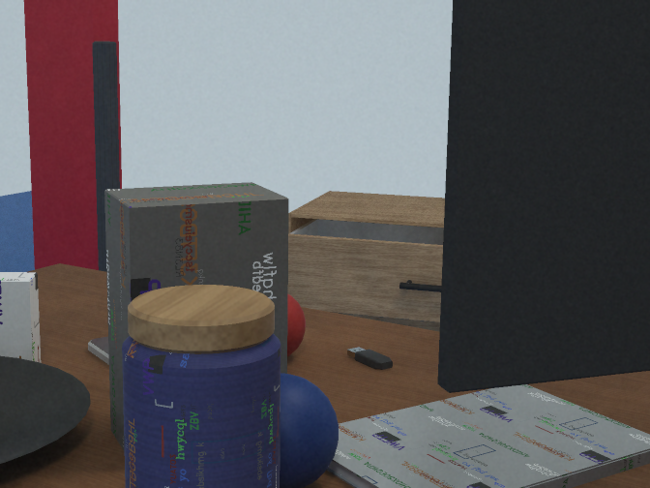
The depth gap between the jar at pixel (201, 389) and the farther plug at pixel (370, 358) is 37.4 centimetres.
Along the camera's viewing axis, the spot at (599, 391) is 79.8 centimetres out.
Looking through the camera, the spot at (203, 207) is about 63.2 centimetres away.
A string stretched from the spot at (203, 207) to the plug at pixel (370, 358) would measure 25.8 centimetres.
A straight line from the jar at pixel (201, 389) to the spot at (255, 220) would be 19.6 centimetres long.
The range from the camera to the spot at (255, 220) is 64.7 centimetres.
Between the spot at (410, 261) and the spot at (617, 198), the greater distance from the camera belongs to the spot at (410, 261).
